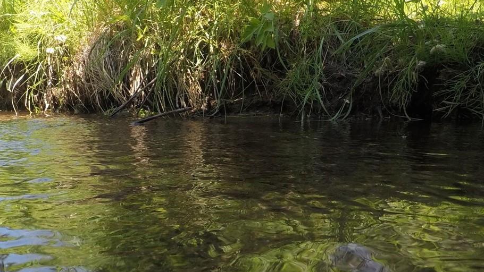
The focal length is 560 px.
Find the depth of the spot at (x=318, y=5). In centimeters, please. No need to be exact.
Looks like 307 cm.
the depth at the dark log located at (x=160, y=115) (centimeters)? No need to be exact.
Roughly 316 cm from the viewpoint.
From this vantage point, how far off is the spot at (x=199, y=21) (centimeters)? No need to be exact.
Roughly 320 cm from the viewpoint.
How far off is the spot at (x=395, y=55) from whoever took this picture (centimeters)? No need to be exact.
286 cm from the camera.
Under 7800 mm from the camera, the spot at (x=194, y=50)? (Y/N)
Y
